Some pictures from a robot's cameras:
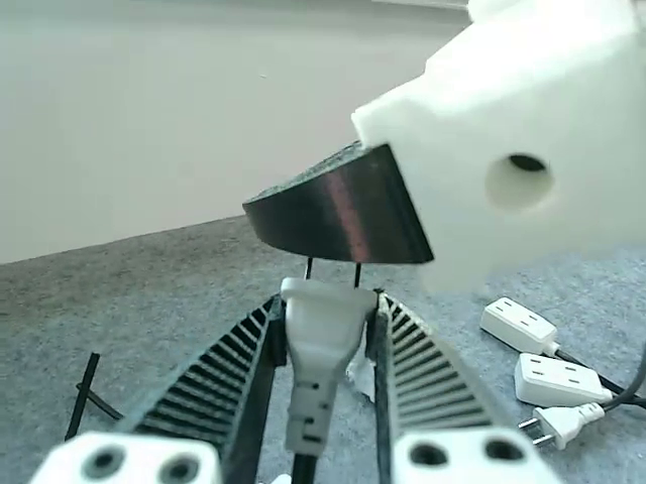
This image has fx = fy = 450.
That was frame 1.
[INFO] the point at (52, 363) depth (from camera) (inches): 12.4
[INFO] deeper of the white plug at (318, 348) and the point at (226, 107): point at (226, 107)
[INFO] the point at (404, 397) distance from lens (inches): 3.5
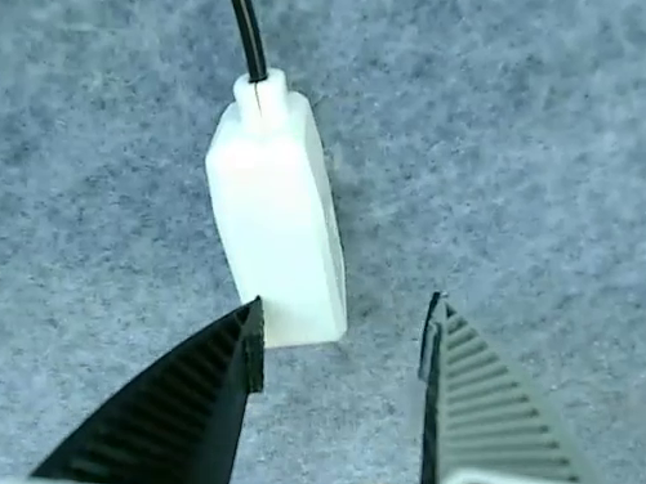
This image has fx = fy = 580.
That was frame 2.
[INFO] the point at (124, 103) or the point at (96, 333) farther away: point at (96, 333)
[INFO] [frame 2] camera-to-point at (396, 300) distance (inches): 6.2
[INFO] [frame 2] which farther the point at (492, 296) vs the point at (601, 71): point at (492, 296)
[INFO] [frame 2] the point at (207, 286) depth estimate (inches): 6.1
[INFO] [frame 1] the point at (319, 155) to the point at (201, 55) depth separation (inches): 5.0
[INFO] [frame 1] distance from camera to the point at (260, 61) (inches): 19.0
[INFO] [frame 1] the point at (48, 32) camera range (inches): 14.7
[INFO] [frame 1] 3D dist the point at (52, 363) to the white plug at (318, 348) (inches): 11.0
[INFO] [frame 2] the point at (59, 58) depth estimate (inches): 4.7
